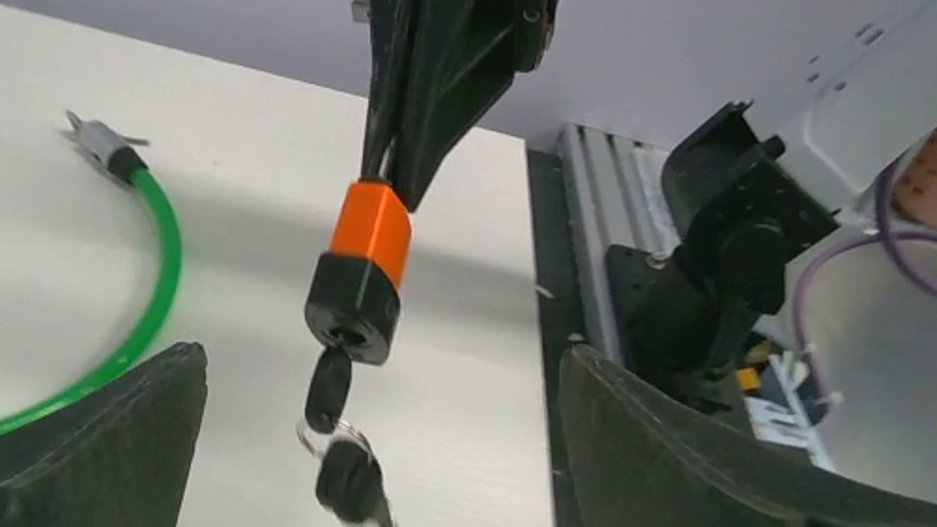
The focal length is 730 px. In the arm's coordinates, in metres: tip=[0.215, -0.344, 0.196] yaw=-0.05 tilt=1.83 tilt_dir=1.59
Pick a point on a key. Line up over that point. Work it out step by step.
Key: pixel (348, 490)
Going straight down, the gripper lands: below the image
Offset right in the image ≈ 0.006 m
Offset up in the image ≈ 0.021 m
Image right, in the arm's axes = (cos(yaw), sin(yaw)) = (cos(-0.05), sin(-0.05)) = (0.999, -0.050)
Image up, in the arm's axes = (-sin(yaw), cos(yaw)) = (0.050, 0.999)
Move = offset right * image right + offset up * image up = 0.006 * (0.999, -0.050) + 0.021 * (0.050, 0.999) = (0.007, 0.021) m
Goal = tip + move = (0.215, -0.344) + (0.007, 0.021) = (0.222, -0.323) m
Length of the move = sqrt(0.007^2 + 0.021^2) = 0.022 m
Lined up before moving (within 0.02 m)? 0.022 >= 0.02, so no
